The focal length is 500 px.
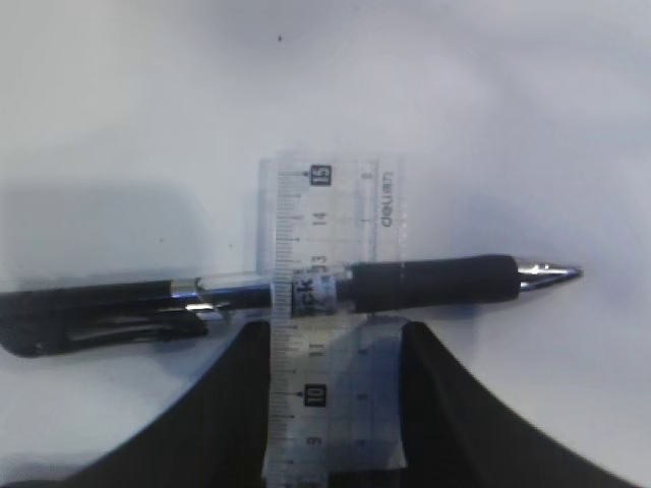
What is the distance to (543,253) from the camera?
12.4 centimetres

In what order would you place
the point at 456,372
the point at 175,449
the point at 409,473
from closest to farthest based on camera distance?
the point at 175,449 < the point at 456,372 < the point at 409,473

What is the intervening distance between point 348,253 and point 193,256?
0.04 meters

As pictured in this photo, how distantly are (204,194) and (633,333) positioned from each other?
111 millimetres

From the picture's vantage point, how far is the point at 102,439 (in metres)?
0.12

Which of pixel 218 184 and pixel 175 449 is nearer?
pixel 175 449

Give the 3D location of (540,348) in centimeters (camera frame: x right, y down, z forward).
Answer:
(5.3, 3.0, 12.4)

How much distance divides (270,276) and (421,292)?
1.43 inches

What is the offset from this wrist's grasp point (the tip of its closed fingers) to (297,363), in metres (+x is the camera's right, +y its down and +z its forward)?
(-0.009, 0.000, -0.003)

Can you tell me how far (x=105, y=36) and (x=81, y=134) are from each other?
2.5 cm

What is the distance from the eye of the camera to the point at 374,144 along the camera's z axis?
125mm

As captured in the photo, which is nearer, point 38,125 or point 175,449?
point 175,449

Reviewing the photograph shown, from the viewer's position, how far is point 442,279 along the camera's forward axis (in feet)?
0.38

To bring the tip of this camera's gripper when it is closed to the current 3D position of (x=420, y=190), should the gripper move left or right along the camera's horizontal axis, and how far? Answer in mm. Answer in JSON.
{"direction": "right", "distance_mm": 21}

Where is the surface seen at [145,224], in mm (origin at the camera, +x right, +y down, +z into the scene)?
(-45, -1, 125)

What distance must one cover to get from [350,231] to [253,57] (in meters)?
0.05

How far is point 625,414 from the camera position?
0.12 meters

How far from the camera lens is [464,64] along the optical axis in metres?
0.12

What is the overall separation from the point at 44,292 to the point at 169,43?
6.7 centimetres

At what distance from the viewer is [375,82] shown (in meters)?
0.12

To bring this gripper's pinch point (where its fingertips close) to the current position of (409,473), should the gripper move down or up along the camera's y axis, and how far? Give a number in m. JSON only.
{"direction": "down", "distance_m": 0.025}

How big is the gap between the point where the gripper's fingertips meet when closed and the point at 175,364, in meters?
0.04

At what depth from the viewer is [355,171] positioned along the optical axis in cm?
12.4

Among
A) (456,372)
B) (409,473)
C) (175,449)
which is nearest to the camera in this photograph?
(175,449)

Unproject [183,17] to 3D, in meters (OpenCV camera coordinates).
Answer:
(-0.036, -0.052, 0.126)

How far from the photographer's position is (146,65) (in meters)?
0.13

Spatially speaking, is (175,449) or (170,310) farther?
(170,310)
